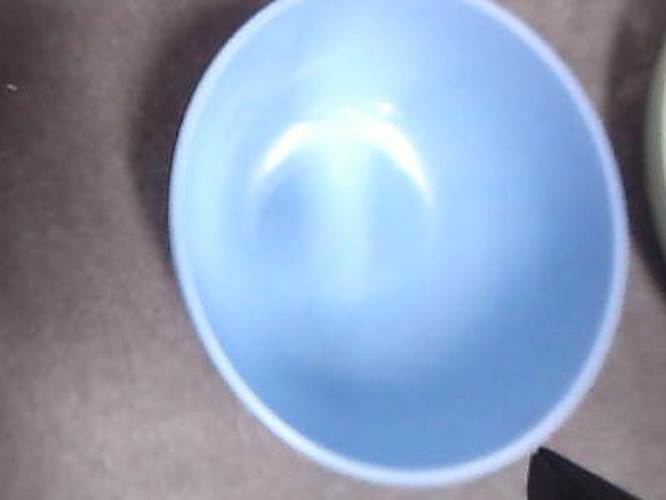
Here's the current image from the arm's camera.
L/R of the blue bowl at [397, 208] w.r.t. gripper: right
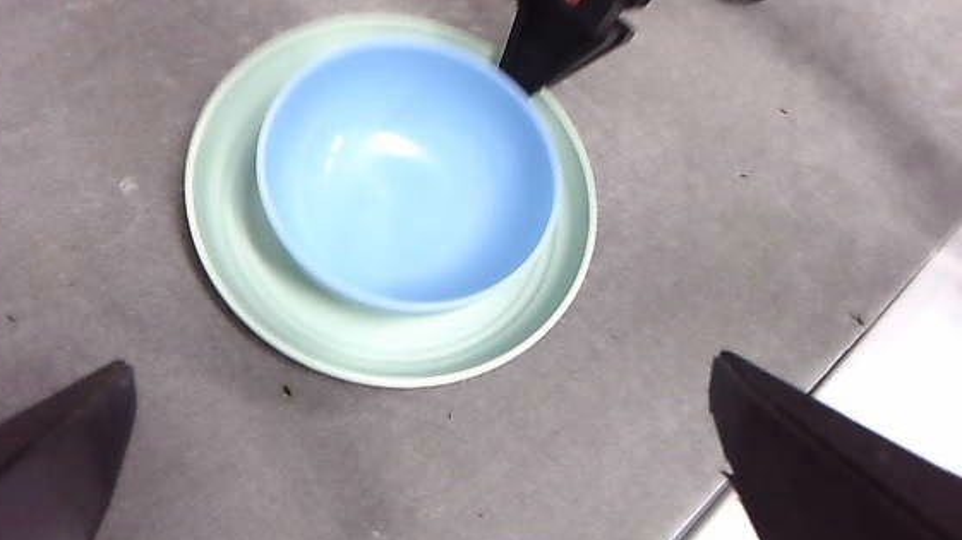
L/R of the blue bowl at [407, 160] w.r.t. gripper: left
